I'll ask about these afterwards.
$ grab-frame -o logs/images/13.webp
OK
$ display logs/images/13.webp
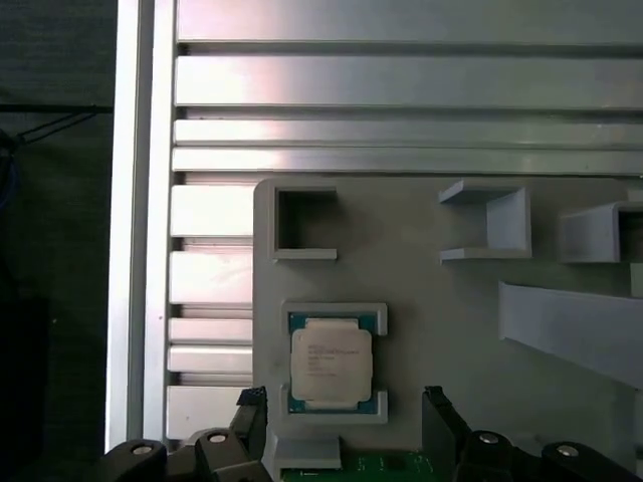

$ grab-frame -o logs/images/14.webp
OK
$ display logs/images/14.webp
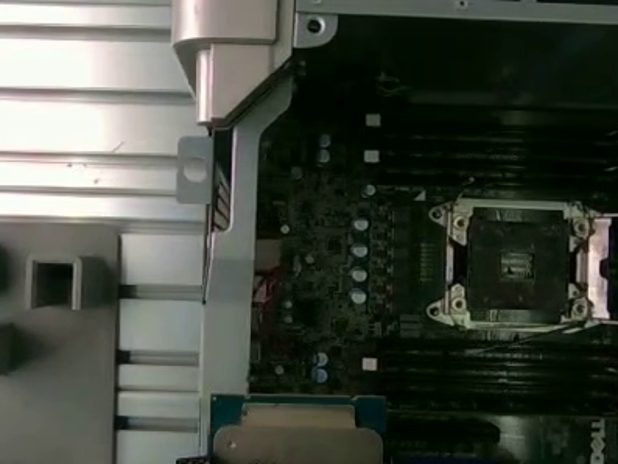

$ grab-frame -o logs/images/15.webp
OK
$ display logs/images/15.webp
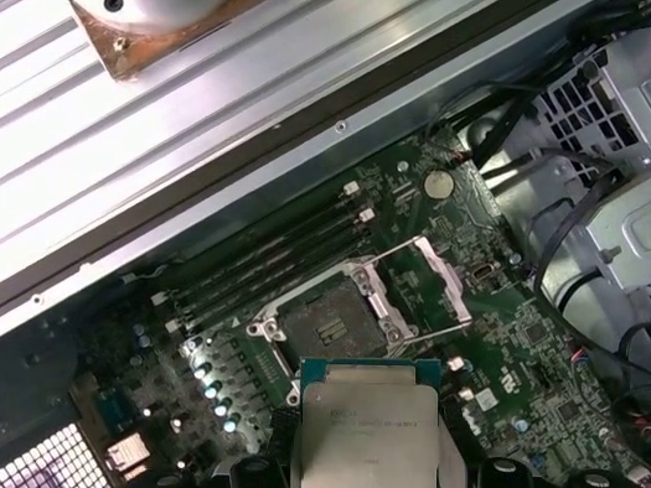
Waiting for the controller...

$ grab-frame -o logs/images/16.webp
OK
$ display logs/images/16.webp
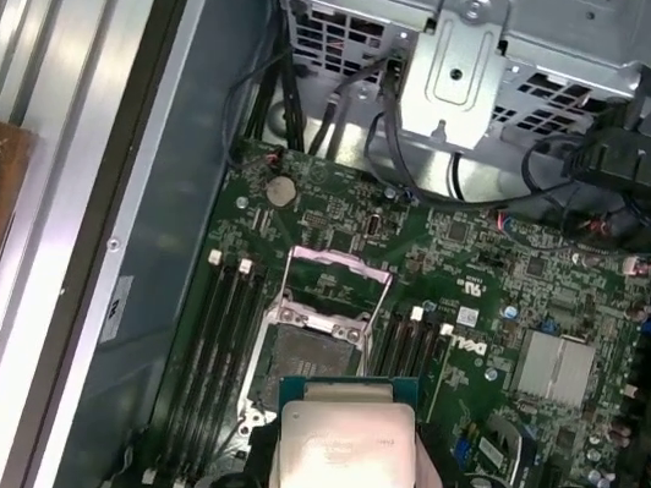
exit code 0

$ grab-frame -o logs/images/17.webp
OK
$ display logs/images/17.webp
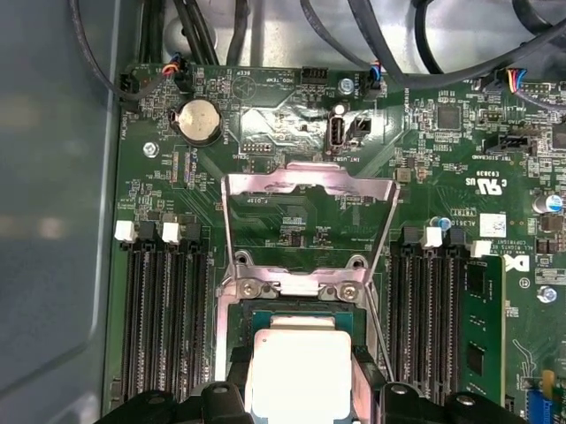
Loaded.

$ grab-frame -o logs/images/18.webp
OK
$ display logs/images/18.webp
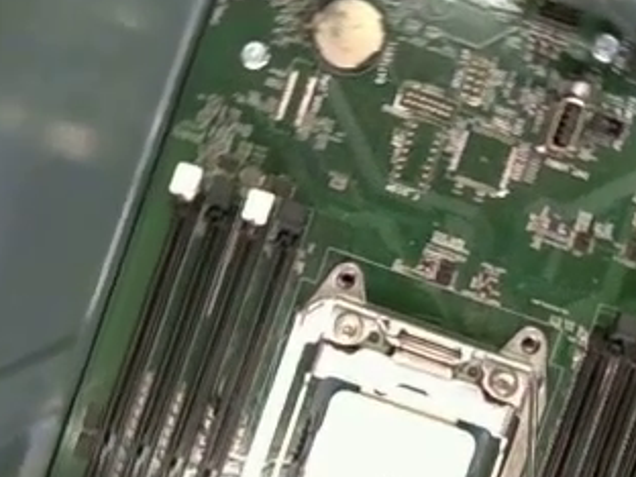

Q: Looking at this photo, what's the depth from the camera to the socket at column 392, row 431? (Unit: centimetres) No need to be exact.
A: 23 centimeters.
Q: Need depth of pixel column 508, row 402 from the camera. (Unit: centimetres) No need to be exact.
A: 23 centimeters.
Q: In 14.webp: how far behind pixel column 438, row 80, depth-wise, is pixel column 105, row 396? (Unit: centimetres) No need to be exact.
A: 5 centimeters.
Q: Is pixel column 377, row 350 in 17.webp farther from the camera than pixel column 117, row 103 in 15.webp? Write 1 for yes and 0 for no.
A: 0
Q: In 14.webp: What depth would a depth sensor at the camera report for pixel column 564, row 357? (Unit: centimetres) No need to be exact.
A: 36 centimeters.
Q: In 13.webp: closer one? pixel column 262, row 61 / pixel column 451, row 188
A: Pixel column 451, row 188.
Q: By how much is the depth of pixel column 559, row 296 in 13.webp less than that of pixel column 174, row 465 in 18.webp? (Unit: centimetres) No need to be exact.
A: 6 centimeters.
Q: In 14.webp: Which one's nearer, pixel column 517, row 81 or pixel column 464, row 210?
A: Pixel column 517, row 81.
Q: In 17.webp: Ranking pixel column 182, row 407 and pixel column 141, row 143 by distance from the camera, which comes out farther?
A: Pixel column 141, row 143.
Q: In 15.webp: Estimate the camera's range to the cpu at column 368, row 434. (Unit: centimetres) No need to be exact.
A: 15 centimeters.
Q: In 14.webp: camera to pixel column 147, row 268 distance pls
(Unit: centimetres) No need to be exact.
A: 37 centimeters.
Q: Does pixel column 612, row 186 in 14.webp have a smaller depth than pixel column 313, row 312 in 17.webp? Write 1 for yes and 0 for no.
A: 0
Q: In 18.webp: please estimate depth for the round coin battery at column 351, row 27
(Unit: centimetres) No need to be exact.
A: 22 centimeters.
